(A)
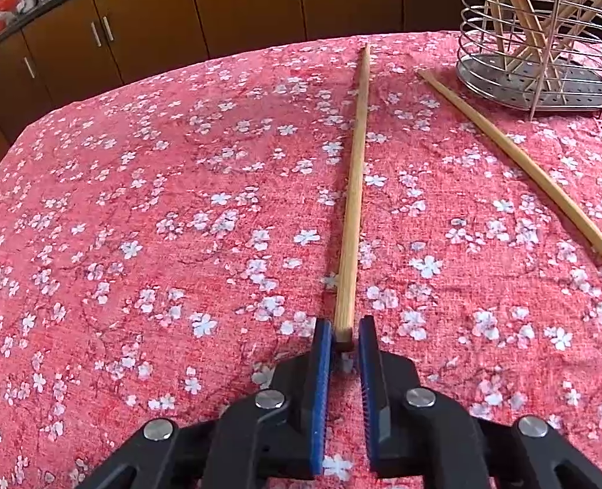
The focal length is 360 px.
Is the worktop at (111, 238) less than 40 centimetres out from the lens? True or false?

True.

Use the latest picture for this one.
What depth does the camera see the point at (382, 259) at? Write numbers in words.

Fifteen centimetres.

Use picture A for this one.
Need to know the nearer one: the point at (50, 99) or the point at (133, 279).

The point at (133, 279).

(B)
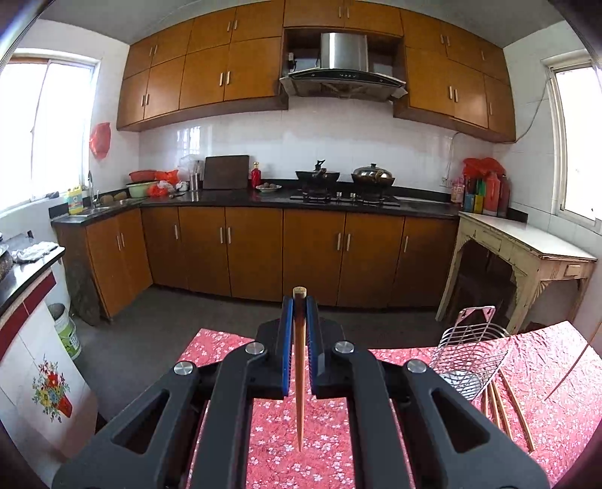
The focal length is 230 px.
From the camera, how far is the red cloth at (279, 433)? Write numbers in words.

Twenty-six centimetres.

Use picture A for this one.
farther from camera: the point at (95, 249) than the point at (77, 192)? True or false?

False.

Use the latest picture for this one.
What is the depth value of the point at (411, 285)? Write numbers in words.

One hundred forty-seven centimetres.

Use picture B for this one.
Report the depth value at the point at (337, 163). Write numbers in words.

One hundred eighty centimetres.

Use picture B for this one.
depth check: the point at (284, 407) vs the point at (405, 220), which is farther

The point at (405, 220).

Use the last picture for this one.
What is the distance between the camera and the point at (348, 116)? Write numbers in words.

One hundred sixty-seven centimetres.

